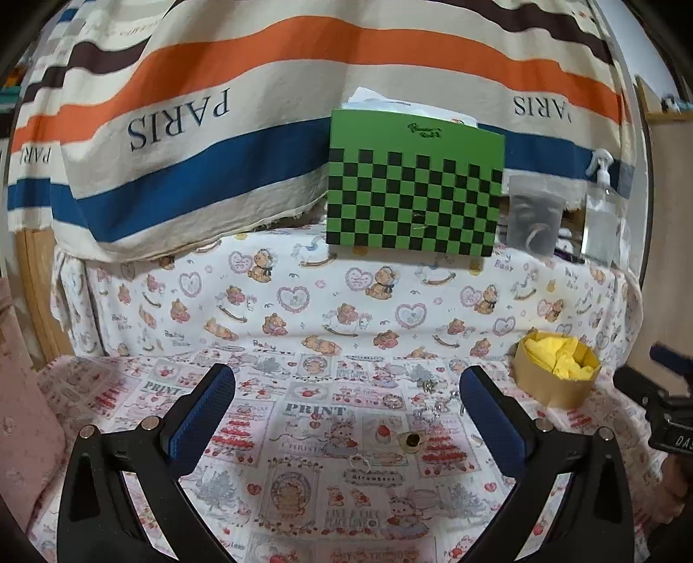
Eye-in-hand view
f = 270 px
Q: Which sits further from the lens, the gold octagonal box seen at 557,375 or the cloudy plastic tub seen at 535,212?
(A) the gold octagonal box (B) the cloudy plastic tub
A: (B)
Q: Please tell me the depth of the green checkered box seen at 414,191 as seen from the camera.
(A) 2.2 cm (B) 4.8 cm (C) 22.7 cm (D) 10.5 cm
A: (C)
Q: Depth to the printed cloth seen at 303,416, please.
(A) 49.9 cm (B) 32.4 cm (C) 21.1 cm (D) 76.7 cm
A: (C)
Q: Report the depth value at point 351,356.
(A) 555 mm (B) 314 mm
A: (B)
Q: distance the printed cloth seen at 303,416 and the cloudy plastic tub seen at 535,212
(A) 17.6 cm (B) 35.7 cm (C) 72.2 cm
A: (B)
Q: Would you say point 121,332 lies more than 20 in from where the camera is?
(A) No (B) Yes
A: (A)
